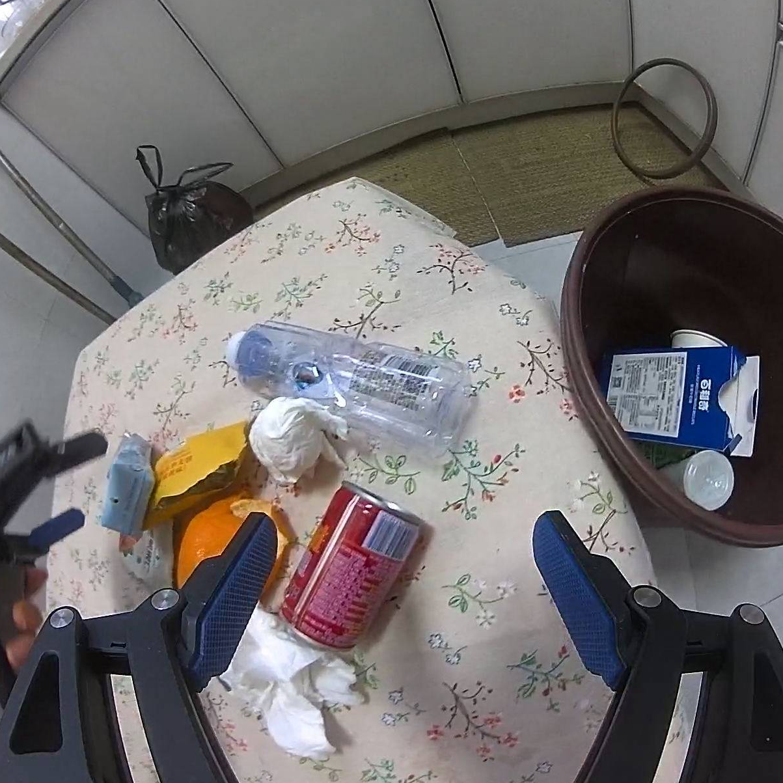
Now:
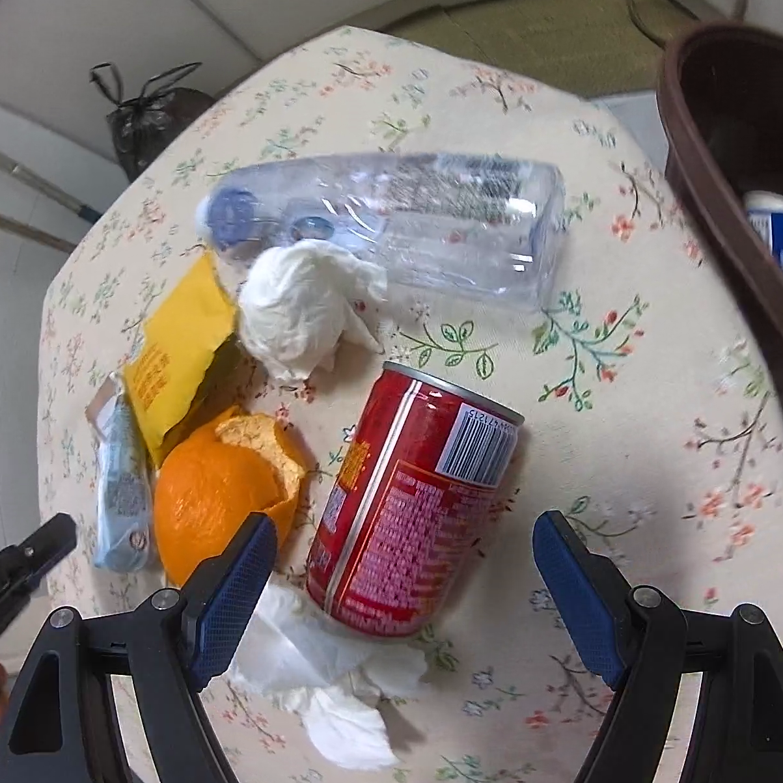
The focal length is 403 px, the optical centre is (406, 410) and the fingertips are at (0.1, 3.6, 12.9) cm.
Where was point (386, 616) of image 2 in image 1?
[328, 629]
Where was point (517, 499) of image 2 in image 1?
[422, 573]
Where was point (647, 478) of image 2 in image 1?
[512, 566]
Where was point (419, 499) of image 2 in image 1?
[352, 560]
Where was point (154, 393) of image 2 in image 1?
[174, 472]
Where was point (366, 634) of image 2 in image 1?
[315, 641]
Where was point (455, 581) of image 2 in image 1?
[375, 618]
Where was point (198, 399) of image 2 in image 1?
[216, 483]
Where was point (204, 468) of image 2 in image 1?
[220, 530]
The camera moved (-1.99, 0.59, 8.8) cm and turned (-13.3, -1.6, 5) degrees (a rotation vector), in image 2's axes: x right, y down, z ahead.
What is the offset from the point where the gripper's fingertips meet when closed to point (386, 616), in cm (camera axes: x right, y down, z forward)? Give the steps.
Match in image 1: (328, 629)
Lens distortion: too large to triangulate
Depth by eye ≈ 11.2 cm
Right of the camera ≈ -0.6 cm
Down from the camera ≈ 6.3 cm
Offset = (right, down, depth) − fingertips = (-0.6, 6.3, 11.2) − (0.1, 3.6, 12.9) = (-0.7, 2.7, -1.7) cm
Would the fingertips close on that exact spot? no
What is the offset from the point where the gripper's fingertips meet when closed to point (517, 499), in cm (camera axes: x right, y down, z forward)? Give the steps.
Match in image 1: (422, 573)
Lens distortion: small
Corrected for the turn = (422, 573) rotated by (13.3, 1.6, -5) degrees = (441, 470)
Disparity in x = 441 − 517 = -76 px
Pixels from centre = 441 − 406 = 35 px
Depth = (focal length × move right − pixels from centre × move ahead) / disparity = (403 × (-1.99) − 35 × 8.8) / (-76) = (-801.97 − 308) / (-76) = -1109.97 / (-76) = 14.6 cm
Right of the camera ≈ 4.2 cm
Down from the camera ≈ 3.4 cm
Offset = (right, down, depth) − fingertips = (4.2, 3.4, 14.6) − (0.1, 3.6, 12.9) = (4.1, -0.2, 1.7) cm
Would the fingertips close on that exact spot? no
